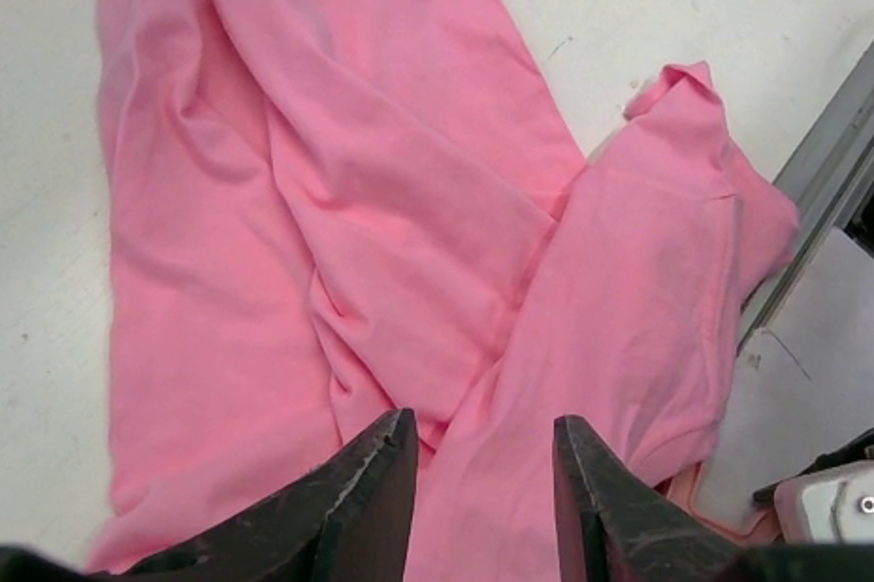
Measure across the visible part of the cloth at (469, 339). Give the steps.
Actual size ≈ 31.8 cm
Endpoints: (113, 334), (734, 343)
Size in pixels = sqrt((734 - 113)^2 + (343 - 334)^2) = 621 px
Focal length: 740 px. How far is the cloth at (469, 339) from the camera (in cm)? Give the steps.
Distance from the camera = focal length * actual size / size in pixels = 740 * 31.8 / 621 = 37.9 cm
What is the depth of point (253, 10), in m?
0.38
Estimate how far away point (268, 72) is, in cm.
37.2
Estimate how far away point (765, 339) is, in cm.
44.0
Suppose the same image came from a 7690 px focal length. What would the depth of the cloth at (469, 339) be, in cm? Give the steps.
Distance from the camera = focal length * actual size / size in pixels = 7690 * 31.8 / 621 = 393.8 cm
